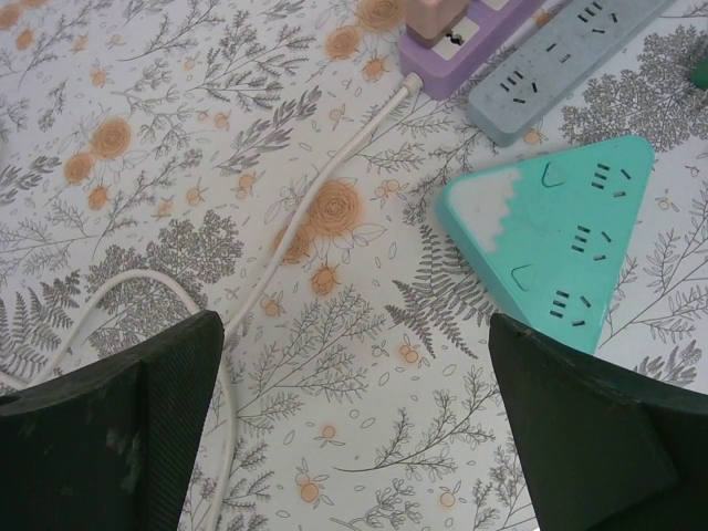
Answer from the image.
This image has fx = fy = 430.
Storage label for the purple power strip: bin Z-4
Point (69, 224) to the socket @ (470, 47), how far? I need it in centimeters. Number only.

36.3

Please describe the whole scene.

Several power strips in different colours and shapes lie on a white surface printed with grey plants and orange flowers. A pale cord runs across the surface, and two dark gripper jaws reach in from the bottom corners.

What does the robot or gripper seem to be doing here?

It seems to be getting ready to handle one of the power strips or the cord on the table, though nothing is between its jaws yet.

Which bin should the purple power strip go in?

The purple power strip should go in bin Z-4.

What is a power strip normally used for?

It is used to plug several electrical devices into one power supply.

